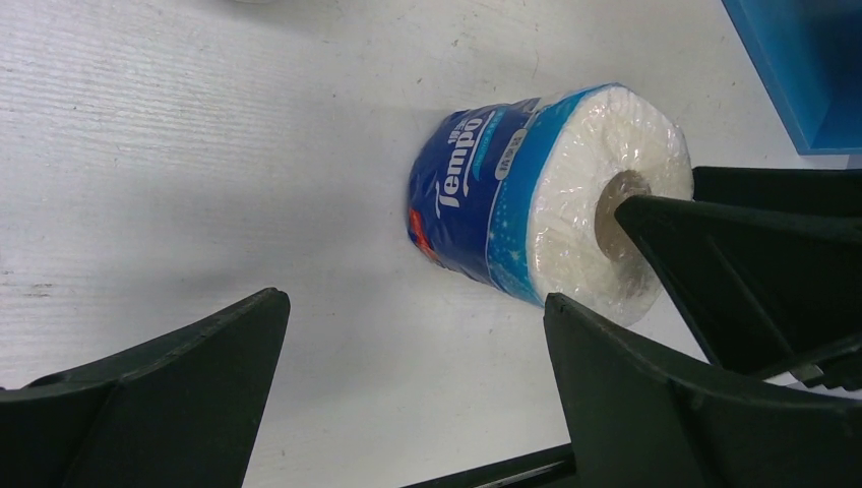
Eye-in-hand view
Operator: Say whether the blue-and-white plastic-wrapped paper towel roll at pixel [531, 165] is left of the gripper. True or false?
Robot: False.
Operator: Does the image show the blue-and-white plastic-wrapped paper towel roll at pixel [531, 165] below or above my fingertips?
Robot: The blue-and-white plastic-wrapped paper towel roll at pixel [531, 165] appears above the fingertips in the image.
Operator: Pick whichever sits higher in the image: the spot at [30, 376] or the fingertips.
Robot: In the image, the fingertips appear higher than the spot at [30, 376].
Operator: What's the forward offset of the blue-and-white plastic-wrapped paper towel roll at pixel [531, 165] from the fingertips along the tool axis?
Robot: 0.056 m in the pointing direction.
